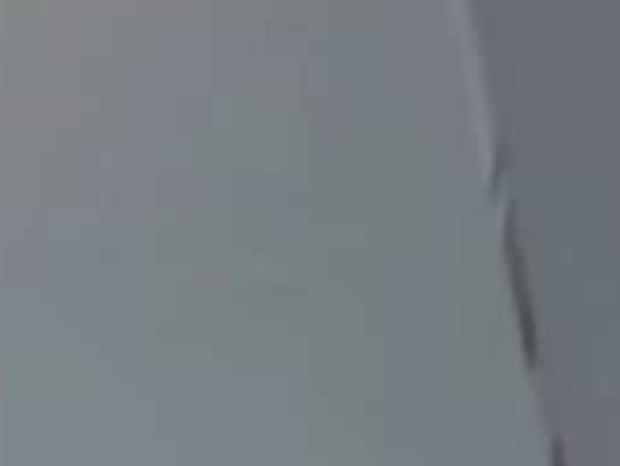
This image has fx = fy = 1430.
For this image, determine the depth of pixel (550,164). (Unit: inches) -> 30.9
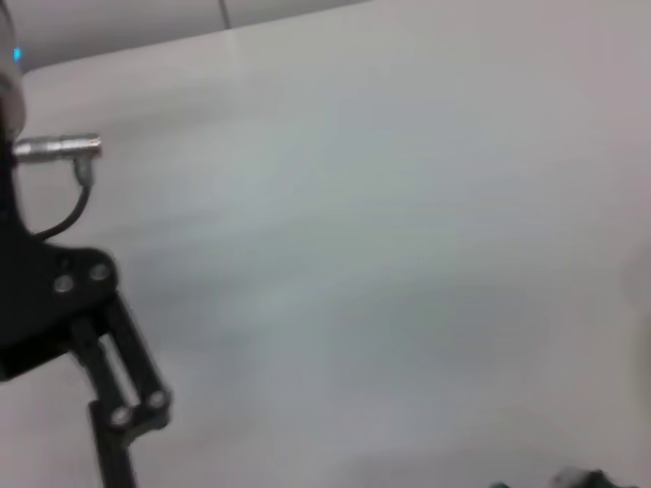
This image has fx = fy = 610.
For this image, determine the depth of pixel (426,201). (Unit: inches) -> 15.3
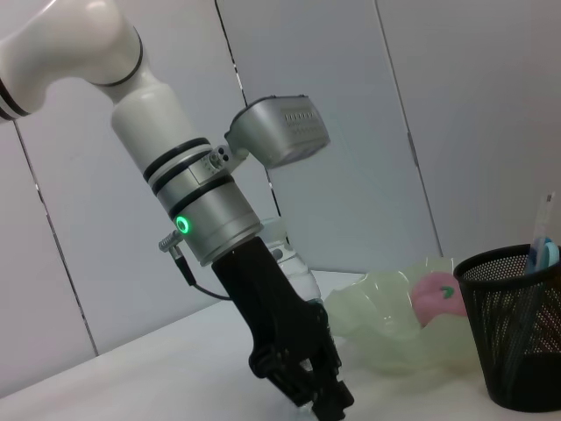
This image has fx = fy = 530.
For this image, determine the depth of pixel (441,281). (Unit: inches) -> 23.2
